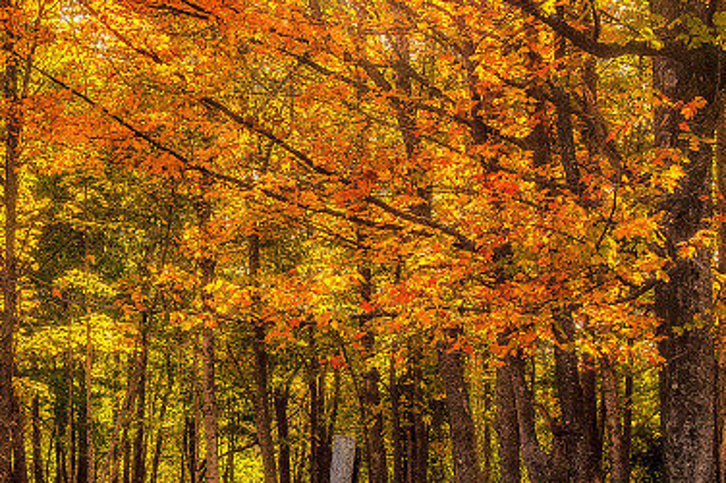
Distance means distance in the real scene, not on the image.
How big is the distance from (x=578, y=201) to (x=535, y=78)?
68.9 inches

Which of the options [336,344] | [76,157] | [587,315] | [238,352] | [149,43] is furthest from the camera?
[238,352]

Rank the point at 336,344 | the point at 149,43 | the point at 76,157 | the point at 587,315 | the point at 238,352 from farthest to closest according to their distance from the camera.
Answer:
the point at 238,352
the point at 336,344
the point at 76,157
the point at 149,43
the point at 587,315

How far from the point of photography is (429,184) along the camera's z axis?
1266 cm

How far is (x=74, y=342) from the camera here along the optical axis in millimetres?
19270

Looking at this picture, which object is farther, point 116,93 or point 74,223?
point 74,223

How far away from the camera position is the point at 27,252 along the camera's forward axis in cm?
2147

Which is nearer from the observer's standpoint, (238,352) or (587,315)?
(587,315)

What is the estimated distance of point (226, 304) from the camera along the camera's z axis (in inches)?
393

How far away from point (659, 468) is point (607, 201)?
84.0 ft

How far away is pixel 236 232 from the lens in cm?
1278

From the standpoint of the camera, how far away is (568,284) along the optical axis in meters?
9.10

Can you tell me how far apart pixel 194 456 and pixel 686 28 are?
91.1ft

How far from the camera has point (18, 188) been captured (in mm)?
19141

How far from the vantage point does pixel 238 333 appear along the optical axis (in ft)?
85.1

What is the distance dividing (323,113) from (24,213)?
612 centimetres

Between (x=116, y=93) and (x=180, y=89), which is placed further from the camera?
(x=116, y=93)

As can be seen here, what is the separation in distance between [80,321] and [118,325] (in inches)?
68.2

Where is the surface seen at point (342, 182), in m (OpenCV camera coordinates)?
(-0.20, -0.61, 10.95)

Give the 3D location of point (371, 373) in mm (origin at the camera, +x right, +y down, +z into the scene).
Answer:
(213, 3103, 23782)

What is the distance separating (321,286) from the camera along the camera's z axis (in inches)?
416

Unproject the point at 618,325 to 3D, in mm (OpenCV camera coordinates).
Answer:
(2453, 804, 9626)

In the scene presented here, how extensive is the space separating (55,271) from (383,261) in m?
19.3
